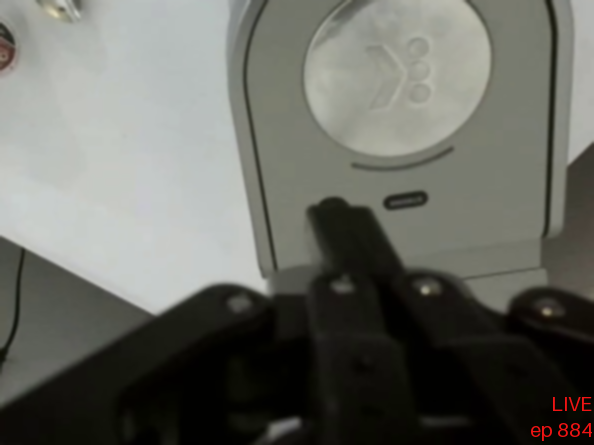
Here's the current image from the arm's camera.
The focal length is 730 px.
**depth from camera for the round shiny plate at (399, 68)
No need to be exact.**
Estimated at 10 inches.

